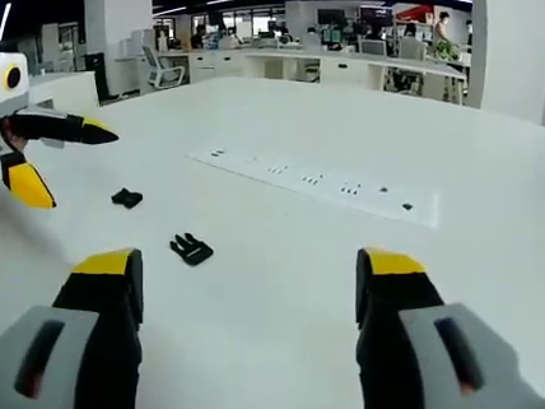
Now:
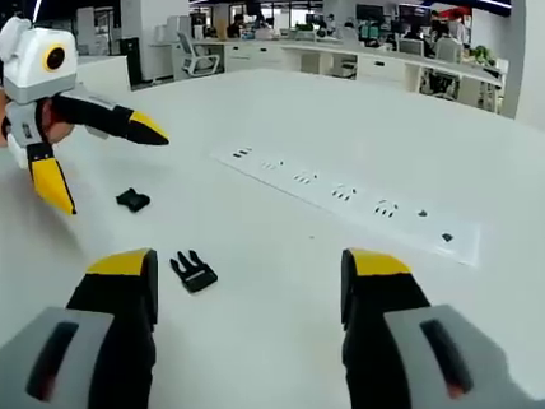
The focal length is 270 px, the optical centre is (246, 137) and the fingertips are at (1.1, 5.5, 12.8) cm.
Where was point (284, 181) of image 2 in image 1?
[259, 172]
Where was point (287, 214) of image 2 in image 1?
[265, 199]
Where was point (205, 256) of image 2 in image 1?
[200, 236]
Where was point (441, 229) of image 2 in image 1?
[401, 201]
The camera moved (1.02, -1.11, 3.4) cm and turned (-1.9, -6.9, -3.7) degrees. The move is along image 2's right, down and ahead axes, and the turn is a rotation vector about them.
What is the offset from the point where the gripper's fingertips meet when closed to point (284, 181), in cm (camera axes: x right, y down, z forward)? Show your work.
Same point in image 1: (259, 172)
Lens distortion: small
Corrected for the turn = (259, 172) rotated by (1.9, 6.9, 3.7) degrees = (290, 165)
Shift in y = 165 - 181 = -16 px
Pixels from centre = 165 - 137 = 28 px
Depth = (focal length * move down - pixels from centre * move ahead) / shift = (270 * (-1.11) - 28 * 3.4) / (-16) = (-299.7 - 95.2) / (-16) = -394.9 / (-16) = 24.7 cm
Right of the camera = (x - centre x) * depth / focal length = (284 - 246) * 24.7 / 270 = 3.5 cm
Down from the camera = (y - centre y) * depth / focal length = (181 - 137) * 24.7 / 270 = 4.0 cm
Offset = (right, down, depth) - fingertips = (3.5, 4.0, 24.7) - (1.1, 5.5, 12.8) = (2.4, -1.5, 11.9) cm
Would the fingertips close on that exact spot? no
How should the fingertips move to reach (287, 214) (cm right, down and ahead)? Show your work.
Same point in image 1: (265, 199)
Lens distortion: too large to triangulate
Estimated depth ≈ 20.3 cm
Right of the camera ≈ 3.2 cm
Down from the camera ≈ 6.1 cm
Offset = (right, down, depth) - fingertips = (3.2, 6.1, 20.3) - (1.1, 5.5, 12.8) = (2.1, 0.6, 7.5) cm
Would the fingertips close on that exact spot? no
